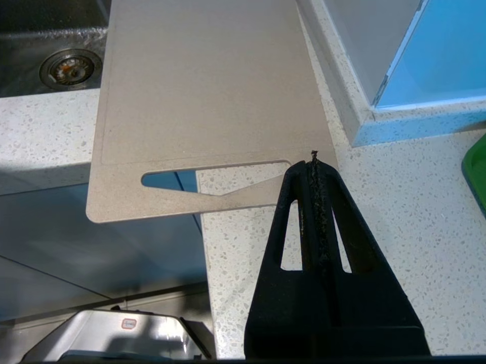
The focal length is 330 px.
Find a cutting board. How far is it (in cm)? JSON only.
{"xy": [209, 101], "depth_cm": 34.6}
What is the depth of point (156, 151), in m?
0.314
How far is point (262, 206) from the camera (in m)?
0.304
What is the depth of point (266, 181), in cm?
31.0
